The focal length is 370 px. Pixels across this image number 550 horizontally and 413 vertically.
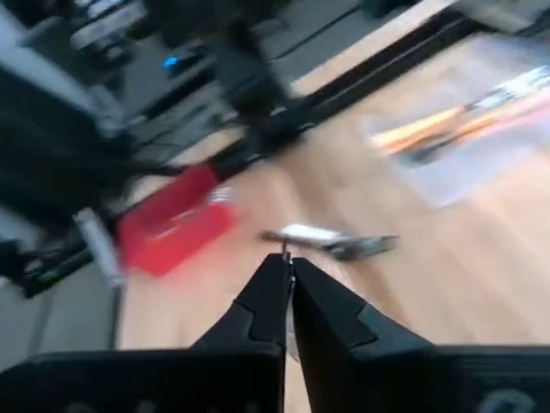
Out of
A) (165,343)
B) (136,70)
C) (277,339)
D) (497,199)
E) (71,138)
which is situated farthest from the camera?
(71,138)

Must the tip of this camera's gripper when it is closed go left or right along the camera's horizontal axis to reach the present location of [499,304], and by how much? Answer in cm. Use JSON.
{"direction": "right", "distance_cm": 20.3}

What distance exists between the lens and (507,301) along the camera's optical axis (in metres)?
0.350

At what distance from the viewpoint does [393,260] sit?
43.0 cm

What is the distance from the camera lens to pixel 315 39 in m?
2.802

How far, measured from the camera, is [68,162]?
594 mm

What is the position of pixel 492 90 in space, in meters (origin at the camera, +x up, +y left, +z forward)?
(0.145, -0.270, 0.469)

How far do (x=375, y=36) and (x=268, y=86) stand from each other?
0.927 feet

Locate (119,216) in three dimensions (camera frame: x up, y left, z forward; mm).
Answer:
(-19, 299, 700)

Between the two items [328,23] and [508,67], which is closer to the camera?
[508,67]

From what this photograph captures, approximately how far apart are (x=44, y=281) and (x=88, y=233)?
0.212m

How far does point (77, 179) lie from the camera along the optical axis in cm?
62.8

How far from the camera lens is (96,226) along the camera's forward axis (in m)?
0.668

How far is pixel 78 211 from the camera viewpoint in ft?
2.150

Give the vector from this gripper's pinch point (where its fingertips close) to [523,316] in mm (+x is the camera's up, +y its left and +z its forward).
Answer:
(-80, -215, 228)

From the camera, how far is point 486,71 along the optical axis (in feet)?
1.667

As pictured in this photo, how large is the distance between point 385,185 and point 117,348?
0.465m

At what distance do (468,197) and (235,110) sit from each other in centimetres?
37.4

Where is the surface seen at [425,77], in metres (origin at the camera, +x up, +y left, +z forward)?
(0.205, -0.239, 0.596)

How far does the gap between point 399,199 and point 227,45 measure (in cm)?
35.6

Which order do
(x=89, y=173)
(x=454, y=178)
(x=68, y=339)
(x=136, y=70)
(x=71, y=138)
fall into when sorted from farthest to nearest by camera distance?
1. (x=71, y=138)
2. (x=68, y=339)
3. (x=136, y=70)
4. (x=89, y=173)
5. (x=454, y=178)

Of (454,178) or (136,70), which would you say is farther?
(136,70)

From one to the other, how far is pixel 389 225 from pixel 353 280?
8.3cm

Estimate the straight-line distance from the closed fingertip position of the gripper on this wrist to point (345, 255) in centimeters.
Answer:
36.6

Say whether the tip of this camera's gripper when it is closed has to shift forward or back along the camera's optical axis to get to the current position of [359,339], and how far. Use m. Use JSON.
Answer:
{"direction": "back", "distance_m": 0.048}

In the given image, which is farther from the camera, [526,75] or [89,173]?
[89,173]

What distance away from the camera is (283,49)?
2964mm
